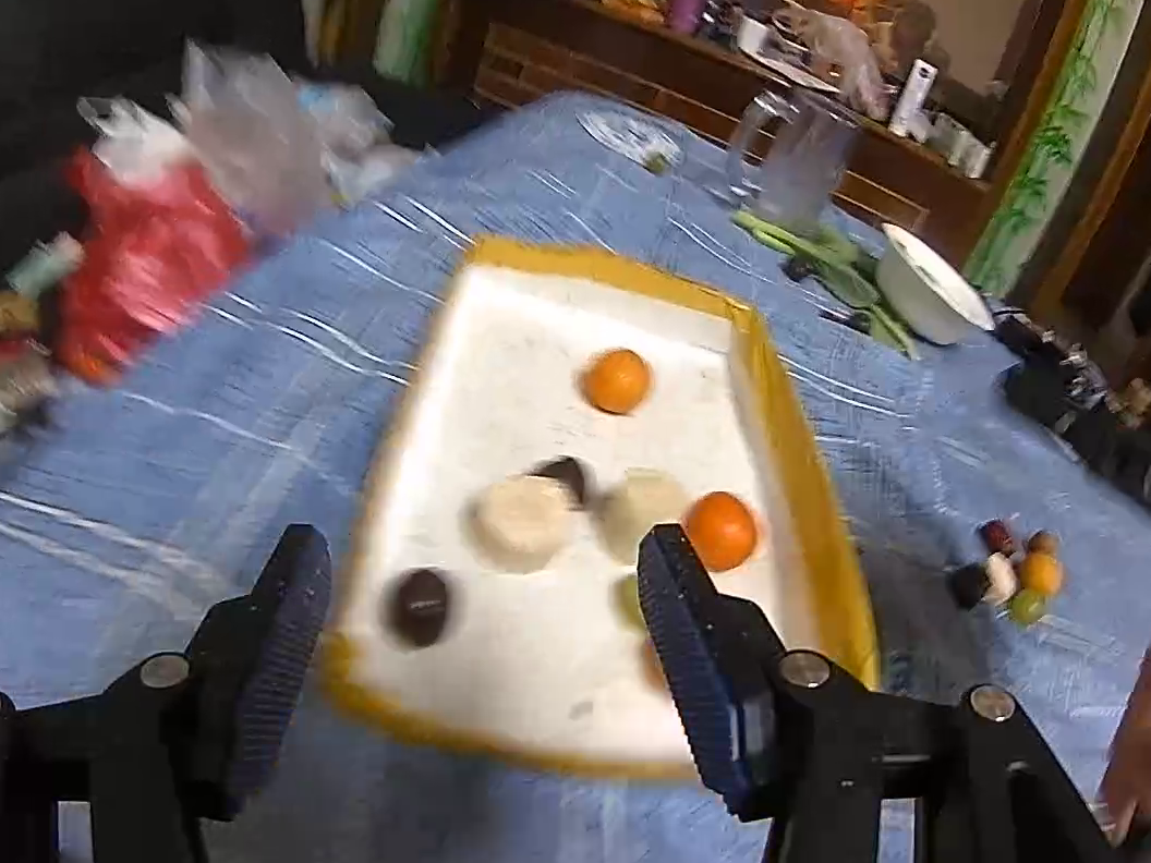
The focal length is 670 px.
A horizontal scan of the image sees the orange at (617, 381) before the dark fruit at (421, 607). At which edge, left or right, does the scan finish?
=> left
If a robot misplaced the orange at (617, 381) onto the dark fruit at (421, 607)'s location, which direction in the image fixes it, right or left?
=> right
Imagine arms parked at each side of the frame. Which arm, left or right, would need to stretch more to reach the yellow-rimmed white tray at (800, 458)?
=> left
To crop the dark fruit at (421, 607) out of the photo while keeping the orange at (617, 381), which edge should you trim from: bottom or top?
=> bottom
